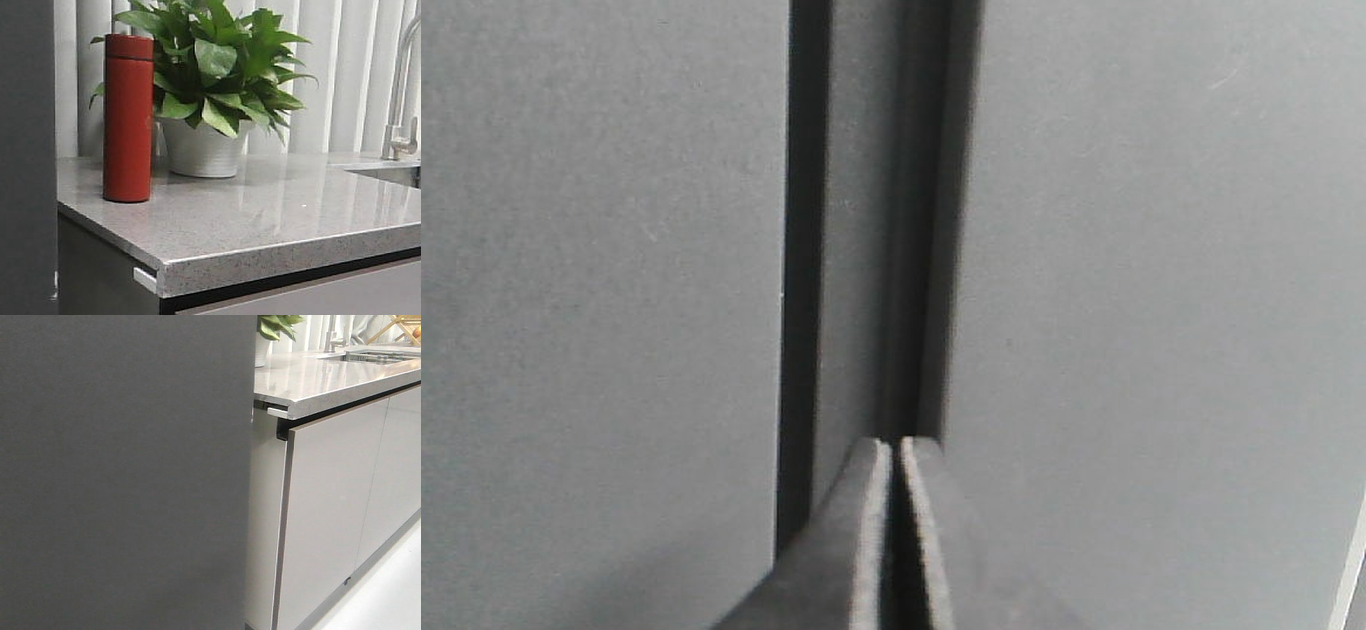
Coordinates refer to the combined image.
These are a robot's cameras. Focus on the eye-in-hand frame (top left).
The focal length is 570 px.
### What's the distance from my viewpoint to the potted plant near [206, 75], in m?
Somewhere near 0.922 m.

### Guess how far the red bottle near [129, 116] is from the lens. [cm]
I'd estimate 79.2 cm.

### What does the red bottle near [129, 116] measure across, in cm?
Around 6.4 cm, I'd say.

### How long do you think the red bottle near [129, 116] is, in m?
Estimated 0.229 m.

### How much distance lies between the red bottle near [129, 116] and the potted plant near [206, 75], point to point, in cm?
roughly 18.1 cm

